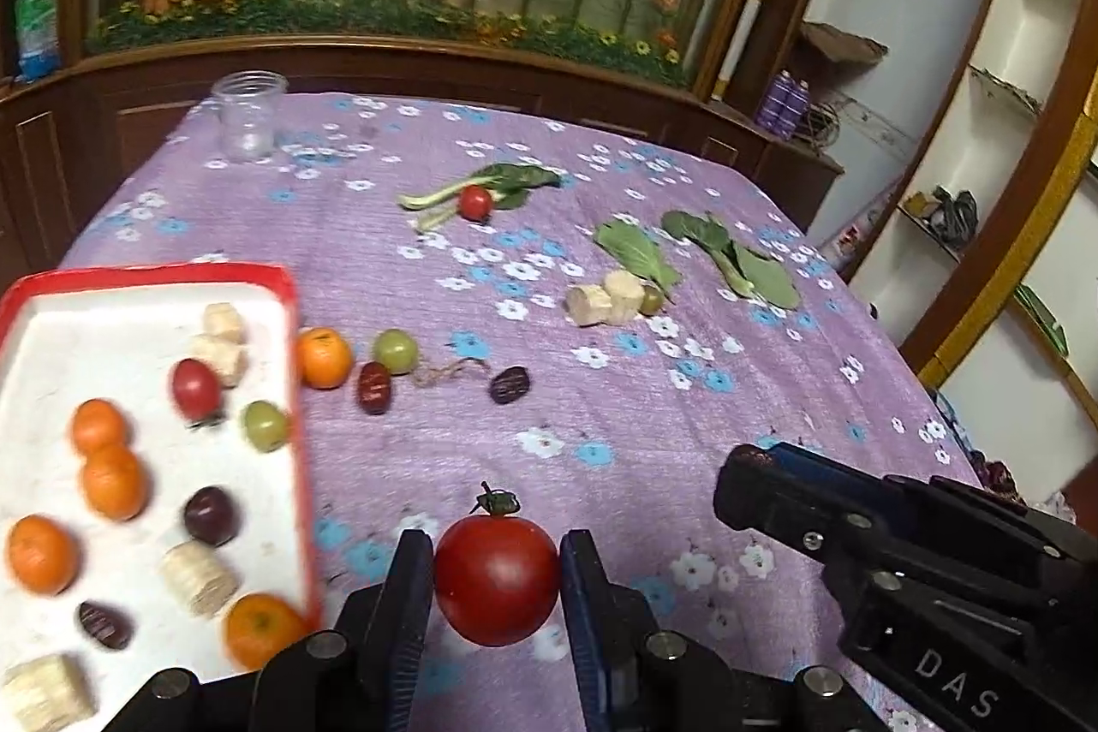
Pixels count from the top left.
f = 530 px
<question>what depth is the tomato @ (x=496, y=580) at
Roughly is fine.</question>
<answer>4in</answer>
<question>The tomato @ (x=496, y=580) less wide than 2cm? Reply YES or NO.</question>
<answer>NO</answer>
